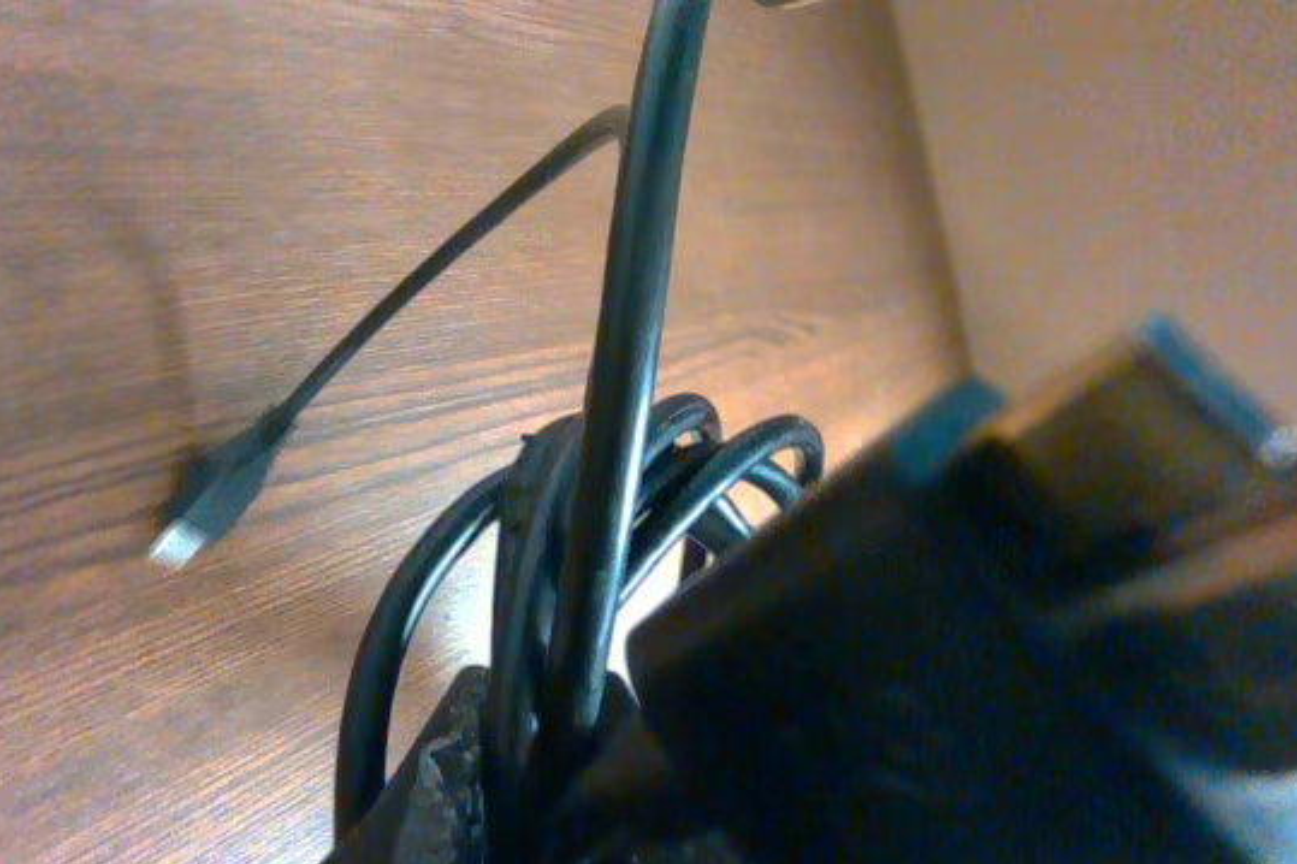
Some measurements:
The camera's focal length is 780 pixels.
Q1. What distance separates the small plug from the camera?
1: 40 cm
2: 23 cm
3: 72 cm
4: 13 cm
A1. 2

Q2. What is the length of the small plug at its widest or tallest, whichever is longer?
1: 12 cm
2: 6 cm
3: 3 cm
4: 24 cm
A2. 2

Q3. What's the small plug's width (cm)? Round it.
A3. 2 cm

